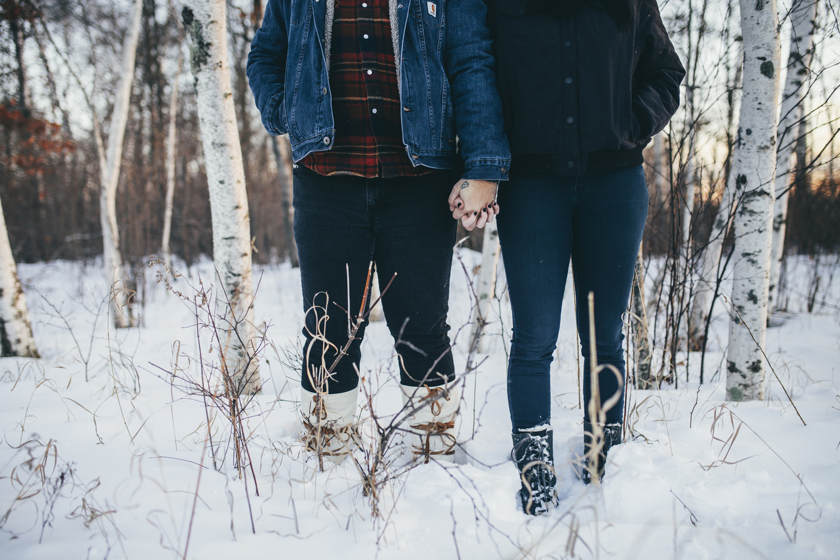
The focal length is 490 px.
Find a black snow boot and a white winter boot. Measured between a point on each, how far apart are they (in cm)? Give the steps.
Black snow boot: pixel (536, 470), depth ≈ 118.3 cm
White winter boot: pixel (432, 420), depth ≈ 129.3 cm
Difference in the image plane ≈ 26.5 cm
Depth difference = 129.3 - 118.3 = 11.0 cm
Straight-line distance = √(difference in the image plane² + depth difference²) = √(26.5² + 11.0²) = 28.7 cm
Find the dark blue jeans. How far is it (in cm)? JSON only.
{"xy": [544, 269], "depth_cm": 120.2}
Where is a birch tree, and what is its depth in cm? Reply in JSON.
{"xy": [171, 161], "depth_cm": 493.5}
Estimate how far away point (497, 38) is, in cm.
120.5
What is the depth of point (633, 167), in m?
1.229
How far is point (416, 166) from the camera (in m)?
1.250
